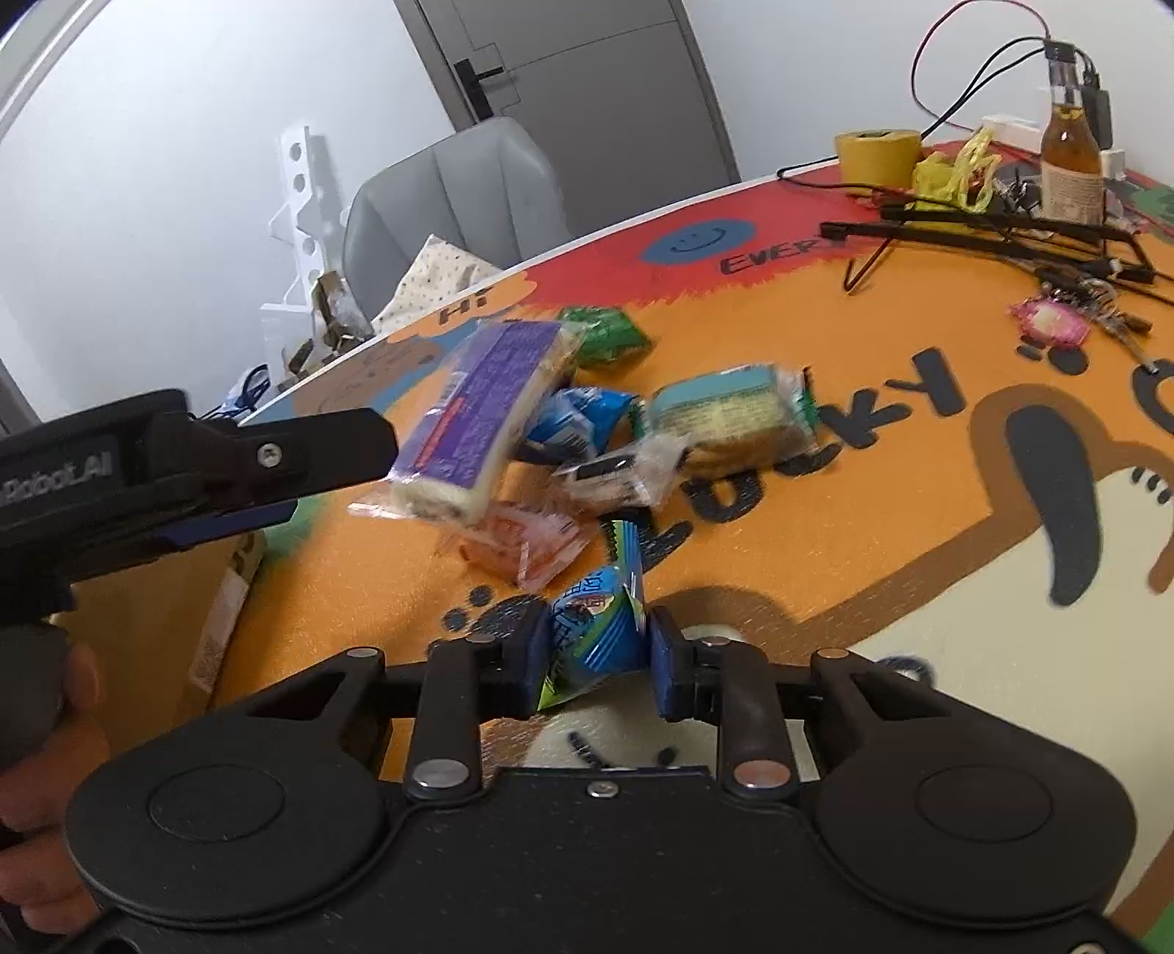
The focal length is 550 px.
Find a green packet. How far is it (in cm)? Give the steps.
Location: (613, 336)
Endpoints: (596, 306), (616, 361)
Apparent size = sqrt((616 - 596)**2 + (361 - 306)**2) = 59 px
Physical size ~ 3.3 cm
Depth = focal length * physical size / apparent size = 550 * 3.3 / 59 = 30.8 cm
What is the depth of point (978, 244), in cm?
26.1
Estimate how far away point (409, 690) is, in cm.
8.9
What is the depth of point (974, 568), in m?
0.146
